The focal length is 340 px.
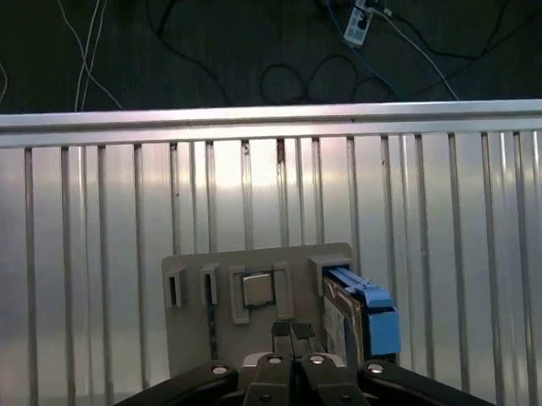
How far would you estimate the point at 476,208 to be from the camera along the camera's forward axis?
15.20 inches

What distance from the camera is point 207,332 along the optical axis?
1.178 ft

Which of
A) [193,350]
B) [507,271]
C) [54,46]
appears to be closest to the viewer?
[193,350]

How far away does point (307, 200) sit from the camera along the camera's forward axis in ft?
1.238

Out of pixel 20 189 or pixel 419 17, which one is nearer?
pixel 20 189

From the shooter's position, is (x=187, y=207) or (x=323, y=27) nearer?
(x=187, y=207)

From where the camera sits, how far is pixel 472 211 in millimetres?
386

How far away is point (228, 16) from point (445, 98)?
0.878 metres

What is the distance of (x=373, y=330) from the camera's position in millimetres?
215

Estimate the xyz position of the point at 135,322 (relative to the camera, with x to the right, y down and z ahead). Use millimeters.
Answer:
(-147, 125, 364)

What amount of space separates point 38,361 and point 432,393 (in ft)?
1.342

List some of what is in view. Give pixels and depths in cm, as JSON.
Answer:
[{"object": "holder", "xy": [194, 337], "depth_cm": 35.8}, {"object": "disk", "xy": [361, 314], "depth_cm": 22.0}, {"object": "small square chip", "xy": [256, 290], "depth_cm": 35.4}]

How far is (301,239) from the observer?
1.234 feet

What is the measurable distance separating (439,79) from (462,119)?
1.050 meters

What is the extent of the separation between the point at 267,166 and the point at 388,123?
148 millimetres

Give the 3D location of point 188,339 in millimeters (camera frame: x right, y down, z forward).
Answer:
(-87, 141, 358)

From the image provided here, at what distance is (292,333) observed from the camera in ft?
0.505

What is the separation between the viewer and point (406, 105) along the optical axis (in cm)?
38.5
